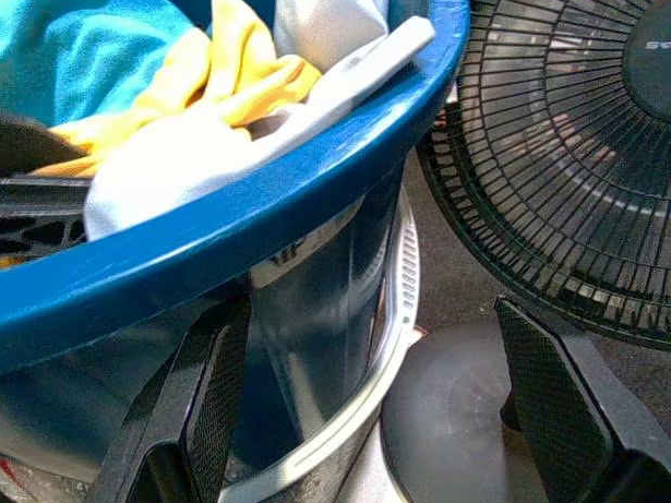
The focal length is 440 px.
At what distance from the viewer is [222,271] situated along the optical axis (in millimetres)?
92

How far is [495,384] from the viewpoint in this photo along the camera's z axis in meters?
0.58

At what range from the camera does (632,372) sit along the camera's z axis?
58.1cm

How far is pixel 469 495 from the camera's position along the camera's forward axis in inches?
19.20

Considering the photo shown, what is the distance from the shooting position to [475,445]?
1.716ft

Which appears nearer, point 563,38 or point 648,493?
point 648,493

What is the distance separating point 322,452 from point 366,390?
0.04m

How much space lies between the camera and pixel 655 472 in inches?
2.56

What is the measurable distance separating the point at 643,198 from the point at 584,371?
246 millimetres

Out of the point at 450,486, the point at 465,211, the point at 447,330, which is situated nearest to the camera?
the point at 465,211

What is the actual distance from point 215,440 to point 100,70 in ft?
0.79

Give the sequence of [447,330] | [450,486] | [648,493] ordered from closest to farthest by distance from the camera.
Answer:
[648,493]
[450,486]
[447,330]

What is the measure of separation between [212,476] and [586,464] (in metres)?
0.06

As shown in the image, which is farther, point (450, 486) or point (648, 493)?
point (450, 486)

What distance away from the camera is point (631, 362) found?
0.59m

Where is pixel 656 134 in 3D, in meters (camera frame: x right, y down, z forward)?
(0.187, -0.068, 0.260)

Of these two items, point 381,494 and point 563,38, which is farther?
point 381,494

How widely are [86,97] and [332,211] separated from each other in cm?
21.3

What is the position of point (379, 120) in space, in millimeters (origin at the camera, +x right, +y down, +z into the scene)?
(10, -30, 102)

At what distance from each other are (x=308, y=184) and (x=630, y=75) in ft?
0.85

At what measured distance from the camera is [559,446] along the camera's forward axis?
82mm

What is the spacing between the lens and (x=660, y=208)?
10.52 inches

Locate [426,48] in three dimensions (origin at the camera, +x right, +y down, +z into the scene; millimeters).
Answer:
(25, -55, 121)
